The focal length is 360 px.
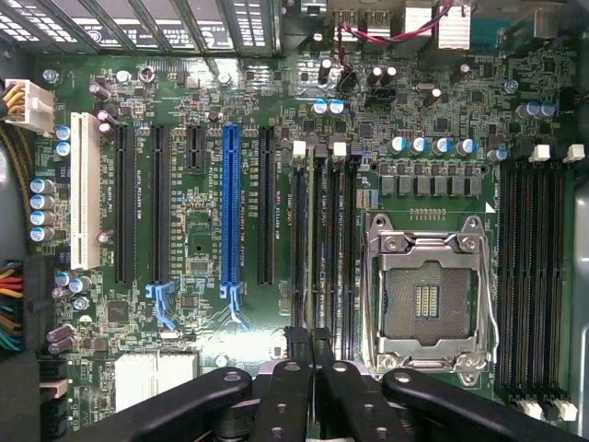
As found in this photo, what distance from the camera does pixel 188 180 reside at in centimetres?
21.3

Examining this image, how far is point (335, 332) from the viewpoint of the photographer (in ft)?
0.705

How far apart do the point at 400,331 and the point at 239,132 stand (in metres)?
0.152

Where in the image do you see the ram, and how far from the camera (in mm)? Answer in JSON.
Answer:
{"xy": [311, 239], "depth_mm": 214}

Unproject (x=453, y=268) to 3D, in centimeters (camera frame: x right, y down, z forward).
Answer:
(9.5, 2.6, 21.5)

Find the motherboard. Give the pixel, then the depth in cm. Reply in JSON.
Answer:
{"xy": [184, 203], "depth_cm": 21.3}

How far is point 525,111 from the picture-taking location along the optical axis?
0.212m

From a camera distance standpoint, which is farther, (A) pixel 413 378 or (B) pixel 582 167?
(B) pixel 582 167

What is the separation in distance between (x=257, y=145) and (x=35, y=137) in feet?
0.423

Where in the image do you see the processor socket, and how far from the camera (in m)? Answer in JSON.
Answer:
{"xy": [429, 295], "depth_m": 0.215}

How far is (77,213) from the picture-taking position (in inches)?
7.81

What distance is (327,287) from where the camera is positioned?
0.215 metres

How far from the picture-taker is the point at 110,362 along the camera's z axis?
0.214 meters

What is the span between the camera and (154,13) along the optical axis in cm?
17.0

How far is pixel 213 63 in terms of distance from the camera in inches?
8.35

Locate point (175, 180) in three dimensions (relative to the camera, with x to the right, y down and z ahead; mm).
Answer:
(-70, -26, 213)

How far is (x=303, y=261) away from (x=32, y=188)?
0.159m

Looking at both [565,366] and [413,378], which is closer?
[413,378]

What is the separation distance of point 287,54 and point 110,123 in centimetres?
11.0

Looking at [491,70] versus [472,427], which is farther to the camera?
[491,70]
